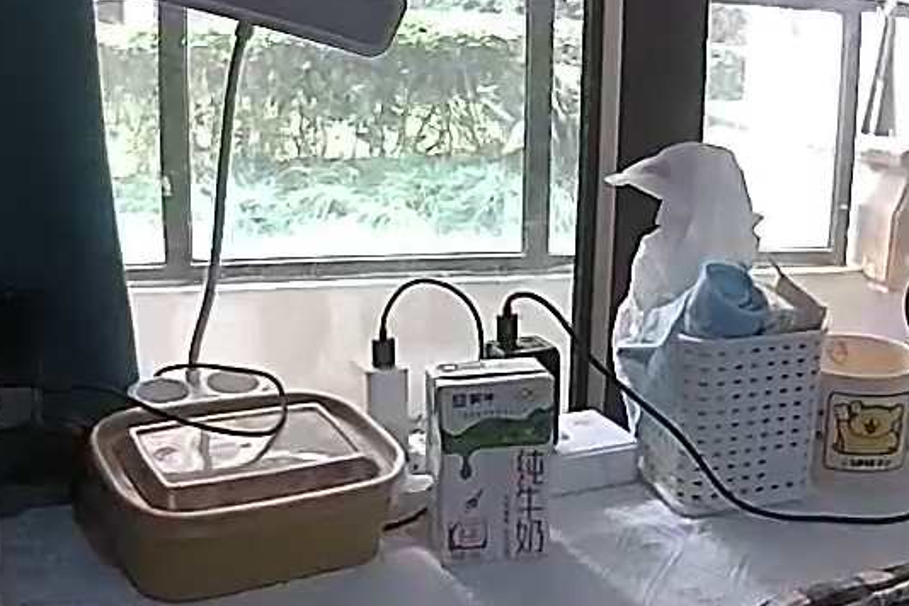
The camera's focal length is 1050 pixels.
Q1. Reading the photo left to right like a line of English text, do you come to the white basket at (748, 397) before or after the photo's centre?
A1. after

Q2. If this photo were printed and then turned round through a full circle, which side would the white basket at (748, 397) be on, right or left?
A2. right

